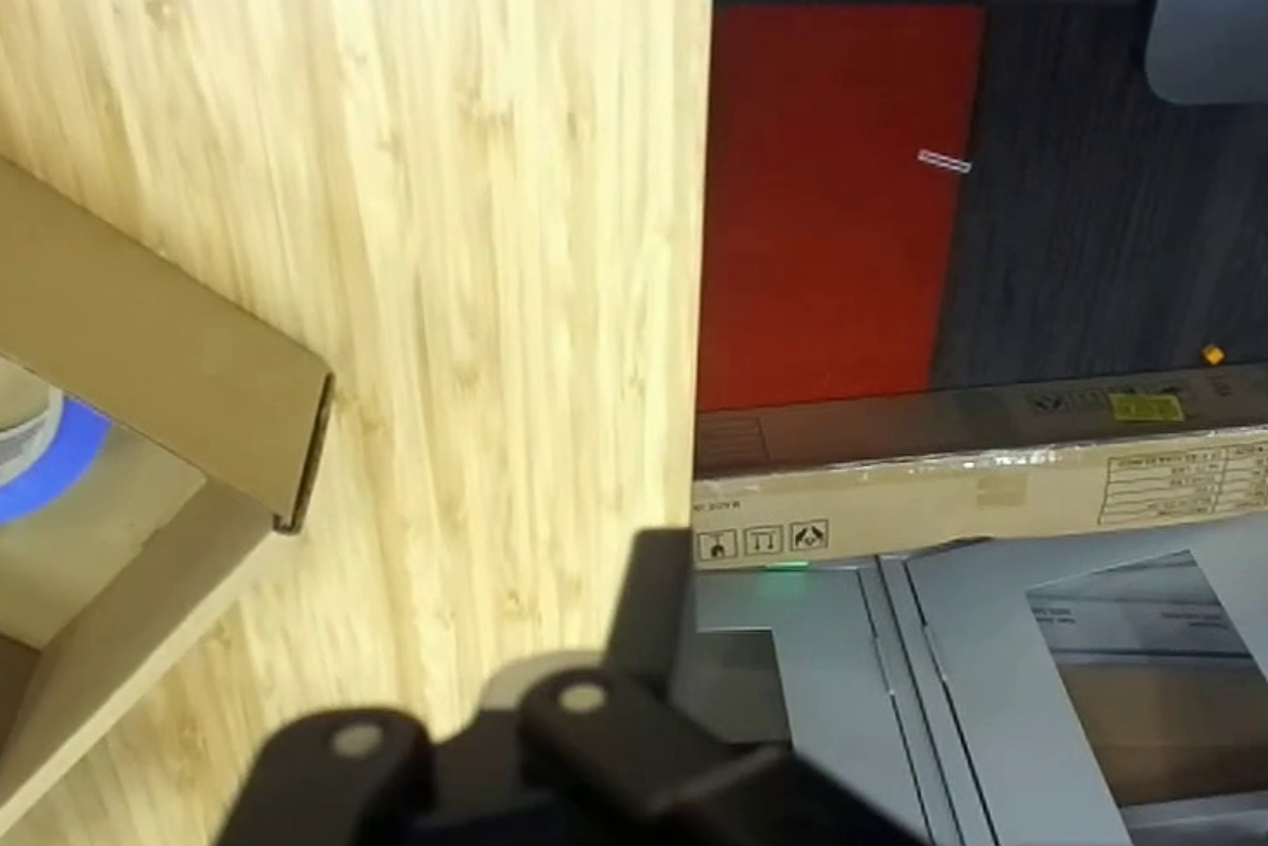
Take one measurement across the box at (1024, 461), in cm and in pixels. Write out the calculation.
Actual size ≈ 17.6 cm
Endpoints: (1017, 385), (1032, 536)
Size in the image = √((1032 − 1017)² + (536 − 385)²) = 152 px
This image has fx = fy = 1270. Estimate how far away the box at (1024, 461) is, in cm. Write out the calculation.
Distance = focal length × actual size ÷ size in the image = 1270 × 17.6 ÷ 152 = 147.1 cm
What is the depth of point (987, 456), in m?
1.40
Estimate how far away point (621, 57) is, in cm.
31.9
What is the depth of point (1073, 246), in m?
1.38
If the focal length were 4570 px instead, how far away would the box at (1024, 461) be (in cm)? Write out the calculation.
Distance = focal length × actual size ÷ size in the image = 4570 × 17.6 ÷ 152 = 529.2 cm
